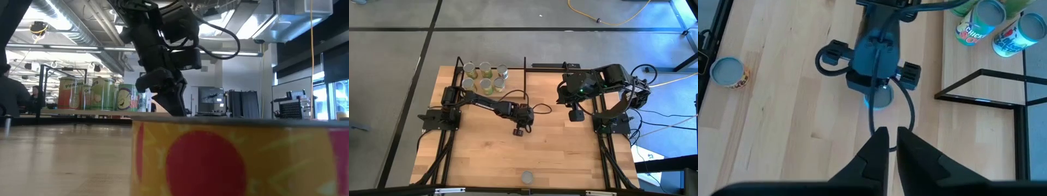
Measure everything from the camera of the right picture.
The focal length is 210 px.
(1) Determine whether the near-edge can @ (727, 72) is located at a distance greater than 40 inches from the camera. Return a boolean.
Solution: False
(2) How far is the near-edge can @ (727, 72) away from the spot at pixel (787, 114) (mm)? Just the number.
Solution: 149
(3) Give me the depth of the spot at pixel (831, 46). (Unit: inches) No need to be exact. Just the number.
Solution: 15
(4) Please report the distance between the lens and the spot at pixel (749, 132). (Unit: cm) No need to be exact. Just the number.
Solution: 44
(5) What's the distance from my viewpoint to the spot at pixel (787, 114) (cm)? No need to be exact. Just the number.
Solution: 46
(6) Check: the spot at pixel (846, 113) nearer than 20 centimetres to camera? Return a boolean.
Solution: False
